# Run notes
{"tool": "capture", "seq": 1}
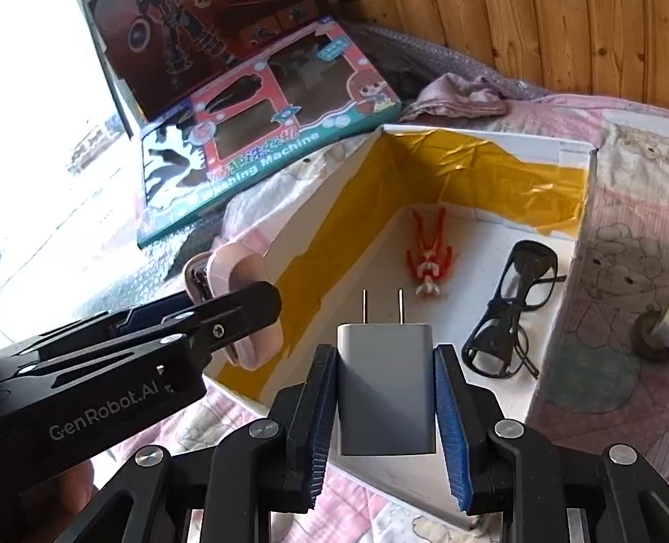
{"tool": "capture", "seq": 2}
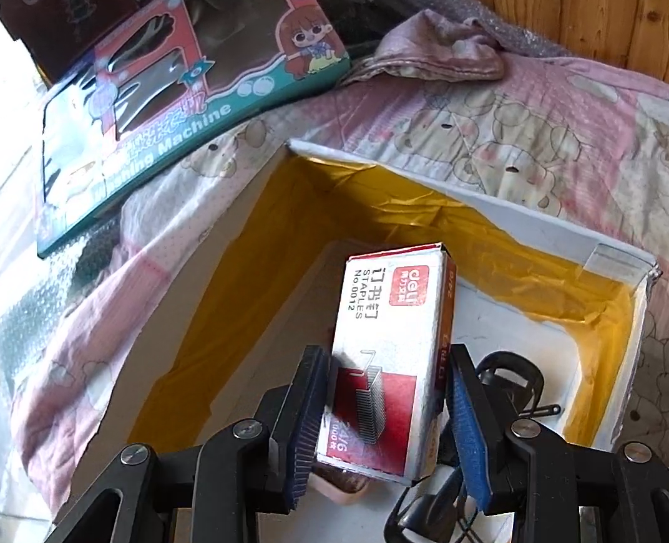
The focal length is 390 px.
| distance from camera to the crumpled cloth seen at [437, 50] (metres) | 0.369 |
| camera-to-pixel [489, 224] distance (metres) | 0.188 |
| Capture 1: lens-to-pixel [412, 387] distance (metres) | 0.115 |
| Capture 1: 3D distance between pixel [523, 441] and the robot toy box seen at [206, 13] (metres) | 0.827 |
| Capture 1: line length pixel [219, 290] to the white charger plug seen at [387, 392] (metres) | 0.083 |
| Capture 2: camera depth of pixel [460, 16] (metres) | 0.393 |
